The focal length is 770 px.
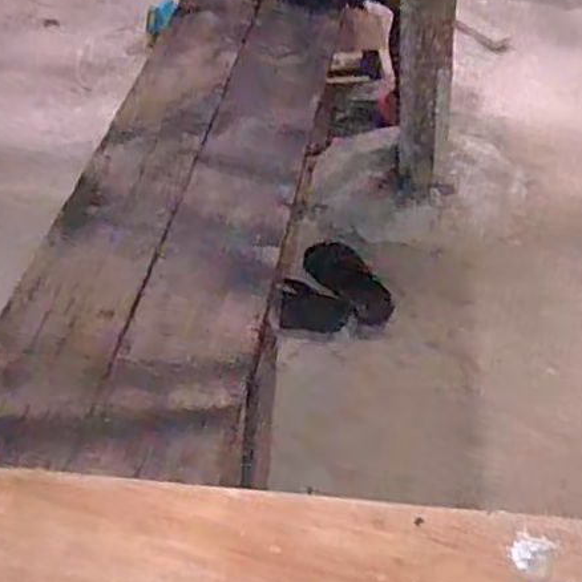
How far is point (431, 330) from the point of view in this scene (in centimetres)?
165.9

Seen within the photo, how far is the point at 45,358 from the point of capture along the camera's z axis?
1056 mm

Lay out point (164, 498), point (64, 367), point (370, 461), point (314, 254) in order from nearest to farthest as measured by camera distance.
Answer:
point (164, 498)
point (64, 367)
point (370, 461)
point (314, 254)

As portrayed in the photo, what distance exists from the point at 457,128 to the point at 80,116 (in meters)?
1.178

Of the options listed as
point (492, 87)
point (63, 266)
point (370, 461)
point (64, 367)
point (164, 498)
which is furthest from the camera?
point (492, 87)

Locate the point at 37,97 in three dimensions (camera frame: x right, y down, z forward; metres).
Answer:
(-0.760, -0.584, 2.370)

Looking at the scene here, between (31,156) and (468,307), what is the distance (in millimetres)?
1444

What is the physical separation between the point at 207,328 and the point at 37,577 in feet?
1.635

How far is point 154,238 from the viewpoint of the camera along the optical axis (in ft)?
3.947

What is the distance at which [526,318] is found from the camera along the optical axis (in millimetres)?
1643

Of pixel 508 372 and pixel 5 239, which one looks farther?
pixel 5 239

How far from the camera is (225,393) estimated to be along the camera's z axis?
1.019 m

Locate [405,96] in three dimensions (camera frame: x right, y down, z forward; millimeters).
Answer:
(260, -439, 1705)

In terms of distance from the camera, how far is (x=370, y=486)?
1.517 m

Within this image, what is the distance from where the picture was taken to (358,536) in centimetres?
57.3

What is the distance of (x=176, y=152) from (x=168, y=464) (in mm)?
599

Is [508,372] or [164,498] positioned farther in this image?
[508,372]

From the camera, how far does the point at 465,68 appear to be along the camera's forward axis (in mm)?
2204

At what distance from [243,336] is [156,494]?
0.452 metres

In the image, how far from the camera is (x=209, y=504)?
0.603 m

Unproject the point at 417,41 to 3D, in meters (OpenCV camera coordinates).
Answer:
(0.270, -0.529, 1.604)

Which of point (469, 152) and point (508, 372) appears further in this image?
point (469, 152)

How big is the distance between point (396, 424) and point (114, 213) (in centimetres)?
69.1
